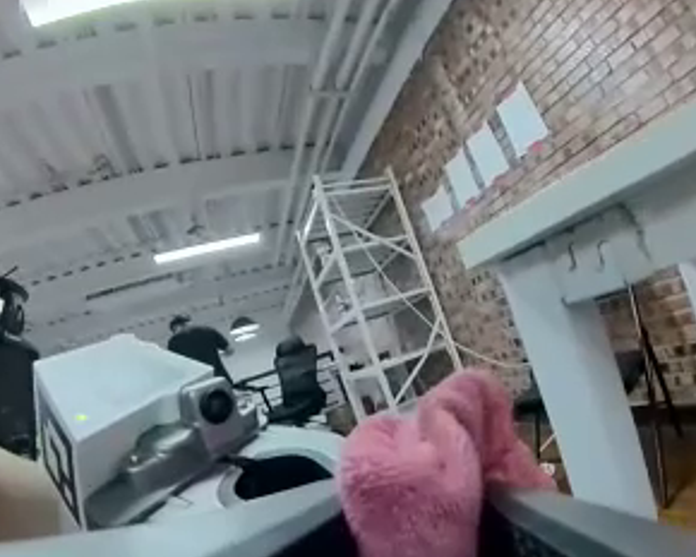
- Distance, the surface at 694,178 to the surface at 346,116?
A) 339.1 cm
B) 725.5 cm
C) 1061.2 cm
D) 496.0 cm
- A) 339.1 cm
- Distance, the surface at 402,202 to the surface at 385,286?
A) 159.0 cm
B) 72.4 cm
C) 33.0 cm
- B) 72.4 cm
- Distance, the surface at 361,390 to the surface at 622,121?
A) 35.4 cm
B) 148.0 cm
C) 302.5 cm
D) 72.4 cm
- C) 302.5 cm
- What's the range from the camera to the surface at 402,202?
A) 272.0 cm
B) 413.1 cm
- A) 272.0 cm
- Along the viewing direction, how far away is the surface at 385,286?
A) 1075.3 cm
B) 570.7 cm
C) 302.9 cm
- C) 302.9 cm
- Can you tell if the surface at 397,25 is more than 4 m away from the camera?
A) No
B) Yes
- A) No
